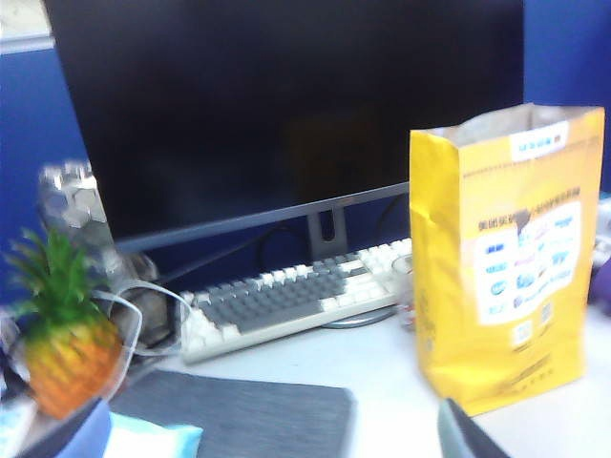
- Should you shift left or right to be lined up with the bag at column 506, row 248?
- Right, that's it.
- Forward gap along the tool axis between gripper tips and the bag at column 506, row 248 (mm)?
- 252mm in the pointing direction.
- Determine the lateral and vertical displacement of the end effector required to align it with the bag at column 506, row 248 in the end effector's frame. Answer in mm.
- Move 170mm right and 113mm down.
